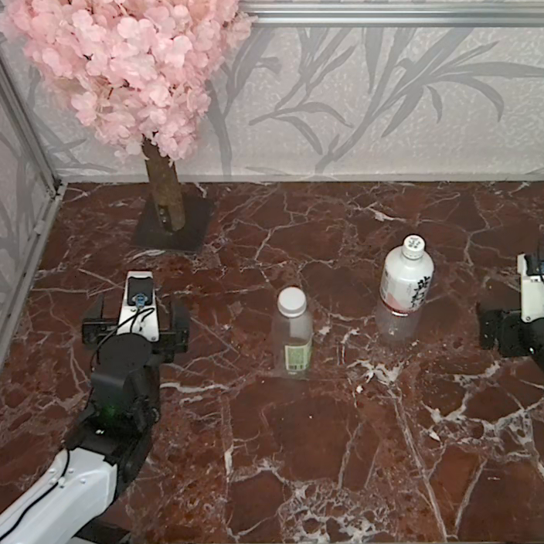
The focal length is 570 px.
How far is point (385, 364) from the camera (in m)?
0.959
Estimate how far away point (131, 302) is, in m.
0.696
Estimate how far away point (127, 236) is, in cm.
114.2
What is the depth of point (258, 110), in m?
1.140
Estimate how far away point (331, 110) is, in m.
1.145
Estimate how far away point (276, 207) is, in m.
1.188
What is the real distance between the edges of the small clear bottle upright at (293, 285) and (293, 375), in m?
0.177
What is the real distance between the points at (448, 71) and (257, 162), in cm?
43.8
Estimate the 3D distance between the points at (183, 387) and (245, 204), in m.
0.415
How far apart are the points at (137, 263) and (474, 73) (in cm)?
73.9
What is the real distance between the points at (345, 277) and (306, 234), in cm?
12.8
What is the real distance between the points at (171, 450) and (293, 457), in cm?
18.6
